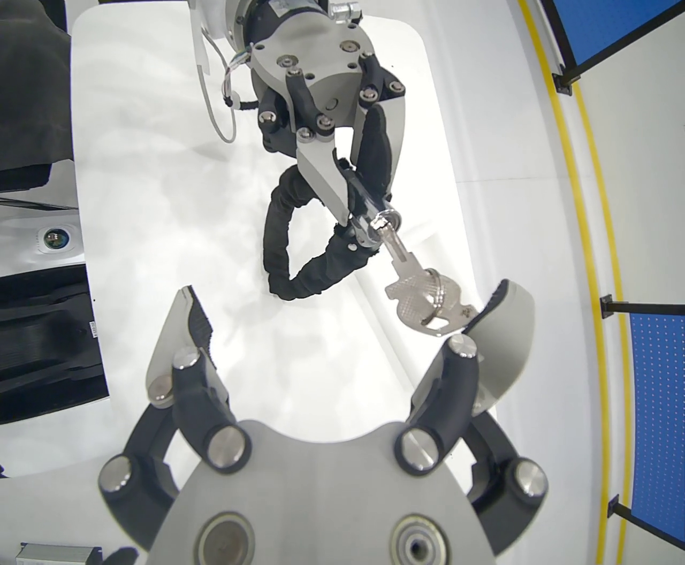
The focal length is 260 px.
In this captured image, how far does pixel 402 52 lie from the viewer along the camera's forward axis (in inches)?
18.26

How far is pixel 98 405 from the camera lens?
55.0 cm

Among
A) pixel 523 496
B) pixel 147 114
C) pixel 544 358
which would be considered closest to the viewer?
pixel 523 496

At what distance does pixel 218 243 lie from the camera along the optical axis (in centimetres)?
36.4

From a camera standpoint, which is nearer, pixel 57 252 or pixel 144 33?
pixel 144 33

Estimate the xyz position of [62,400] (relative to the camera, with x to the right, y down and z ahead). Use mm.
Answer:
(-601, 283, 530)

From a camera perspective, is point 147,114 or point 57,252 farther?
point 57,252

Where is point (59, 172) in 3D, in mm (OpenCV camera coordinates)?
(-729, -275, 636)

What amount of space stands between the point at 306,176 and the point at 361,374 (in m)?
0.352

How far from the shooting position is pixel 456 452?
45.2 centimetres

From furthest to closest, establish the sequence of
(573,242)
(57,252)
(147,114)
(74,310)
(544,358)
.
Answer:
(573,242)
(544,358)
(74,310)
(57,252)
(147,114)

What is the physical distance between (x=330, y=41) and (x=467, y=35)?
1.826 meters

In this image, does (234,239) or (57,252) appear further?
(57,252)

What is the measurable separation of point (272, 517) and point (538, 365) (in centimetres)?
181.3

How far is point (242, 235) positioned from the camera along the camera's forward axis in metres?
0.373

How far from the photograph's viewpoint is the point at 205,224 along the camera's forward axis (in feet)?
1.181

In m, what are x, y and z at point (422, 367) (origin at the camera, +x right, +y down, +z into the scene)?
(0.152, 0.157, 0.423)

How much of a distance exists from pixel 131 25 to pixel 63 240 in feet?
1.466

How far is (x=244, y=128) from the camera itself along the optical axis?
380 mm

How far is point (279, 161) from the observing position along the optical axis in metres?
0.392

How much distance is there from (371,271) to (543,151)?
174.3 centimetres

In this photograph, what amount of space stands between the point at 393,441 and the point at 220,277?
350 millimetres

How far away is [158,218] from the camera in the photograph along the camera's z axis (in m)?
0.344
